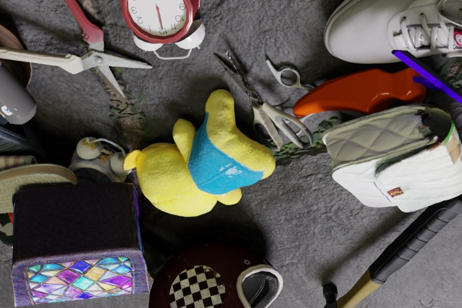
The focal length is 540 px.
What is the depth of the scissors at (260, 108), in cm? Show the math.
Opposite edges: (213, 53), (308, 148)
Actual size across the line of sight ≈ 17.0 cm
Size in the image = √((308 − 213)² + (148 − 53)²) = 134 px
Distance from the camera = focal length × actual size ÷ size in the image = 540 × 17.0 ÷ 134 = 68.5 cm
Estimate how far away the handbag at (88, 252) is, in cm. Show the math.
Opposite edges: (12, 252), (143, 253)
Actual size across the line of sight ≈ 19.7 cm
Size in the image = √((143 − 12)² + (253 − 252)²) = 131 px
Distance from the camera = focal length × actual size ÷ size in the image = 540 × 19.7 ÷ 131 = 81.2 cm
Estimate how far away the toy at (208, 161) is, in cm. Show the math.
Opposite edges: (125, 169), (229, 92)
Actual size across the line of sight ≈ 18.0 cm
Size in the image = √((229 − 125)² + (169 − 92)²) = 129 px
Distance from the camera = focal length × actual size ÷ size in the image = 540 × 18.0 ÷ 129 = 75.3 cm
